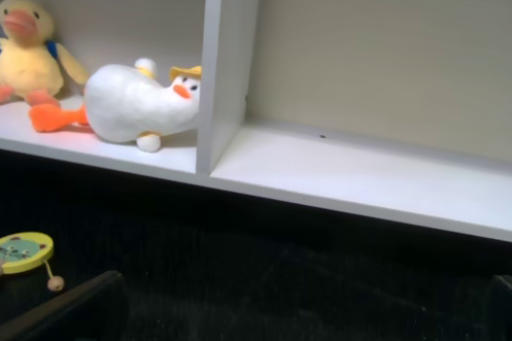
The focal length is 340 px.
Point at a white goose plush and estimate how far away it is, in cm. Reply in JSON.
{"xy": [141, 103], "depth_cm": 31.2}
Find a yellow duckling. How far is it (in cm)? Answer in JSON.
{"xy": [11, 46], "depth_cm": 37.3}
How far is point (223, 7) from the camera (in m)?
0.257
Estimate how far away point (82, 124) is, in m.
0.346
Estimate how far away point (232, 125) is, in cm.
38.2
